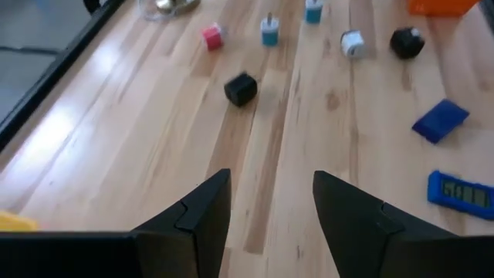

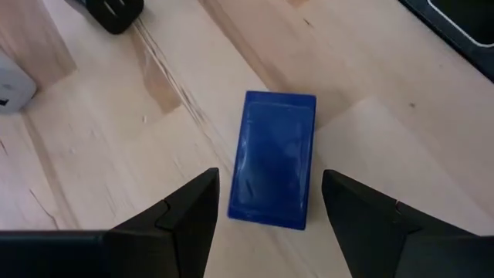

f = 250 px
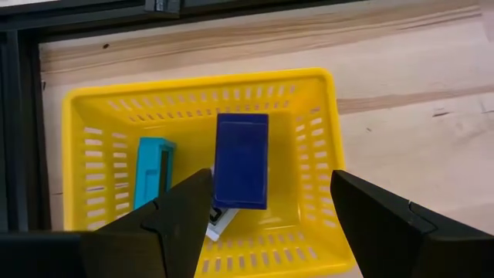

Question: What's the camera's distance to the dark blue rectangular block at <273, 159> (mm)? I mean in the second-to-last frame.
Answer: Approx. 112mm.

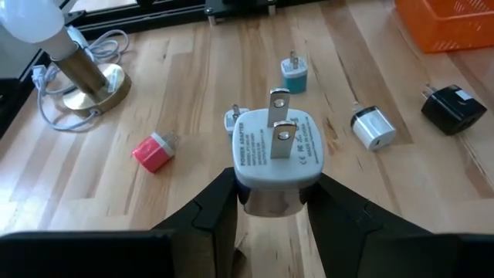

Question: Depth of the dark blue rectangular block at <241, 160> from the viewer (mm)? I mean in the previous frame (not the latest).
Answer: Approx. 153mm.

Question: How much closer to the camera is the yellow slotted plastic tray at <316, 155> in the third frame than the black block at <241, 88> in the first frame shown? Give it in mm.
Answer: 189mm.

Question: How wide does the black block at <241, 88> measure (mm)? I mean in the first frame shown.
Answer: Approx. 48mm.

